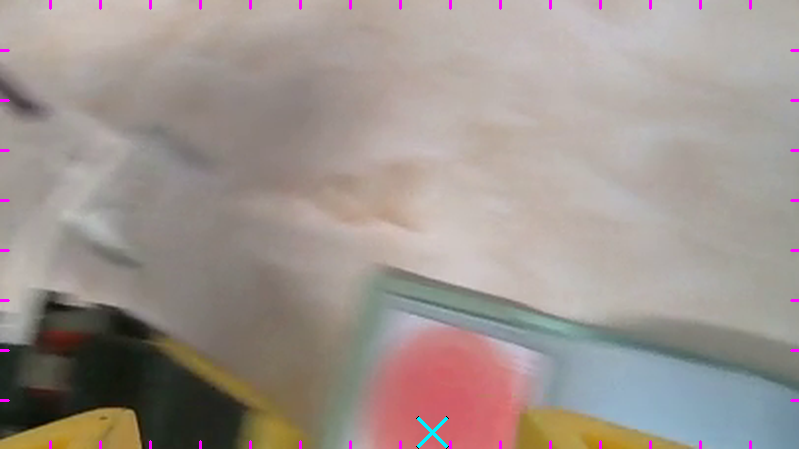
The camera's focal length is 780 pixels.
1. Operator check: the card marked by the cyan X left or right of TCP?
right
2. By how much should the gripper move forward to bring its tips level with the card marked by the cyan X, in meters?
0.103
